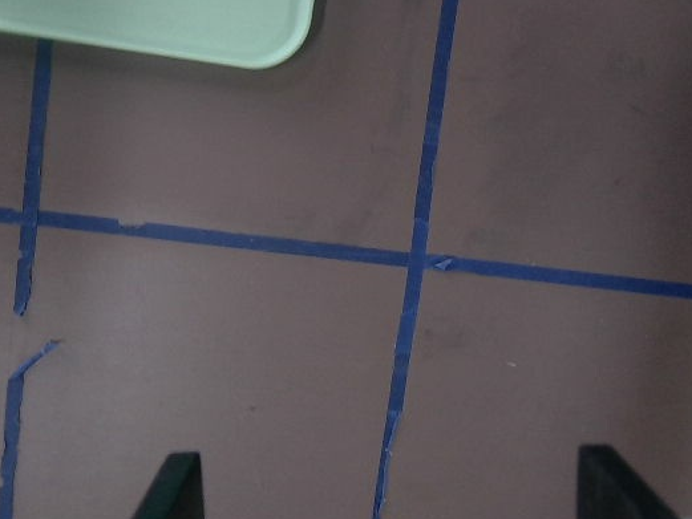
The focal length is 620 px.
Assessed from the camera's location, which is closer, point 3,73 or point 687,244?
point 3,73

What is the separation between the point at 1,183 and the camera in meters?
0.377

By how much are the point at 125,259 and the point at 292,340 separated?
0.387 feet

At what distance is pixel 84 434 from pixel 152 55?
0.246 meters

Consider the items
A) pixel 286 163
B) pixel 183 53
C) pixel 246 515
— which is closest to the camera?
pixel 183 53

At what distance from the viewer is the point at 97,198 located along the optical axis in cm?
38.1

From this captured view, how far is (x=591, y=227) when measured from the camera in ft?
1.323

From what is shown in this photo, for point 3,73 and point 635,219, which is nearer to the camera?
point 3,73

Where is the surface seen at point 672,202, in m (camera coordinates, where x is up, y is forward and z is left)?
(0.037, 0.404, -0.214)

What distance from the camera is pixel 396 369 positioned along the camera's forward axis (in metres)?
0.408

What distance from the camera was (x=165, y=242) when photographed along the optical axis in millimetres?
388

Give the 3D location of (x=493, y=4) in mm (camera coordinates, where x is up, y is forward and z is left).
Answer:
(159, 380, -92)

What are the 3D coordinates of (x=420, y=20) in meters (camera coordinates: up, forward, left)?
(0.149, 0.379, -0.046)

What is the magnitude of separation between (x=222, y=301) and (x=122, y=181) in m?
0.098

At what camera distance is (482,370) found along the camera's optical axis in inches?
16.21

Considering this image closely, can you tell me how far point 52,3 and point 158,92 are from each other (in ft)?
0.265

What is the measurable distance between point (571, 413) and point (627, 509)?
318mm

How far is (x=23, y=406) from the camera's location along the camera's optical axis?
0.396 m

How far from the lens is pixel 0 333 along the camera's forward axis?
0.389 m

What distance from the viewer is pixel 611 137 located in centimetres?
39.6

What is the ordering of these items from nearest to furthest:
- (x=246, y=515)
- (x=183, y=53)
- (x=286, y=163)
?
(x=183, y=53) → (x=286, y=163) → (x=246, y=515)

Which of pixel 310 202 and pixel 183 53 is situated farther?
pixel 310 202

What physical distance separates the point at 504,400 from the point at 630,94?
215 mm
